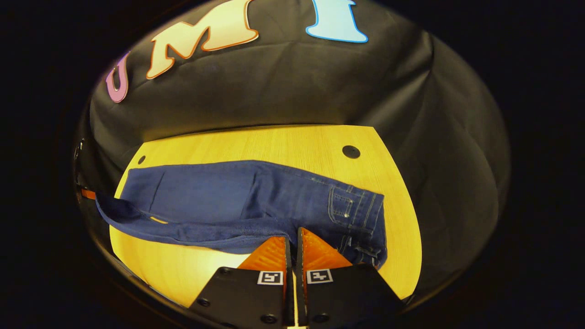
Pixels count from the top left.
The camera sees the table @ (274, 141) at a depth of 0.469 m.
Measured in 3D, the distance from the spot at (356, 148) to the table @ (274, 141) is 0.274 m.
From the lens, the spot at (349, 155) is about 0.435 m away.
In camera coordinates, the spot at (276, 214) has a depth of 0.289 m.
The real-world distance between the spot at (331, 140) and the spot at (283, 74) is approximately 0.288 m.
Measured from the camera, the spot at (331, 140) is 0.478 m away.
